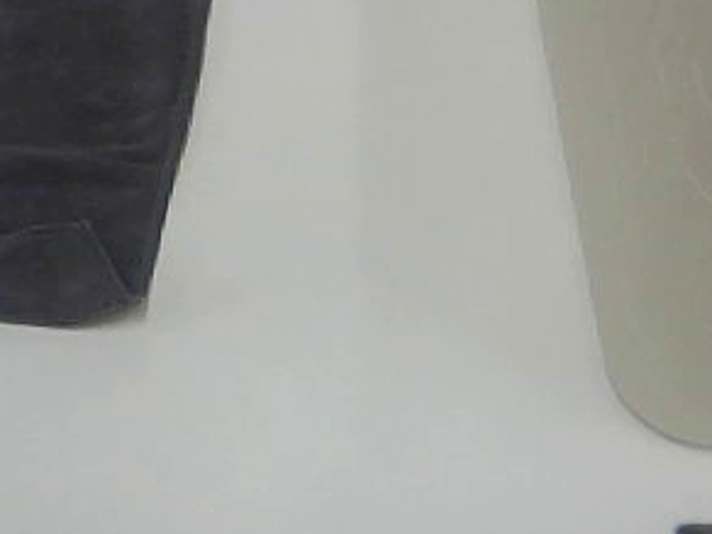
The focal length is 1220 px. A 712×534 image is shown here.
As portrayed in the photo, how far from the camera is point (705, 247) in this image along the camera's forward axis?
35.9 centimetres

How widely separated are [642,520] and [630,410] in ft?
0.136

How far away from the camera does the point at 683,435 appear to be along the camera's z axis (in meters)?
0.420

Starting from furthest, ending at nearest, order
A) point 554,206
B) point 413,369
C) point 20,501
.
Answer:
1. point 554,206
2. point 413,369
3. point 20,501

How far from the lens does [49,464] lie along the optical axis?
393mm

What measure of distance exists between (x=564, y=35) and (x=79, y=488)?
0.877 feet

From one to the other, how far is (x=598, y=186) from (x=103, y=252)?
0.183m

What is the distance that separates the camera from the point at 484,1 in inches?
22.21

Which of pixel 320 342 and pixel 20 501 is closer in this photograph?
pixel 20 501

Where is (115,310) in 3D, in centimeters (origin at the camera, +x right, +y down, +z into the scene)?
(-8.7, 1.6, 43.4)

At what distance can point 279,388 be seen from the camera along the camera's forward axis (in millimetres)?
421

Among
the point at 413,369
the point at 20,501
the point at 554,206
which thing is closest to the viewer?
the point at 20,501

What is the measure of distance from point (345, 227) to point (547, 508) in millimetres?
132

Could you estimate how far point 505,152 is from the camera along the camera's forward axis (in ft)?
1.657

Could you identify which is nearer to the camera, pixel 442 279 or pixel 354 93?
pixel 442 279

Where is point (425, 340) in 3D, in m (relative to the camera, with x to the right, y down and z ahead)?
(0.025, 0.026, 0.441)

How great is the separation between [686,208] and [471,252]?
0.119 meters

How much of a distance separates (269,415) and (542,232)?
0.447 feet

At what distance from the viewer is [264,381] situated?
0.423 m

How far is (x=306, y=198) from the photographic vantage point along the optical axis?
478mm

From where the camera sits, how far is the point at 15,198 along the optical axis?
1.515ft

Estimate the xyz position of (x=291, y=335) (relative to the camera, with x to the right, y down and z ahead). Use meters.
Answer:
(-0.023, 0.024, 0.436)

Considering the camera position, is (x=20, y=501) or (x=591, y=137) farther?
(x=591, y=137)
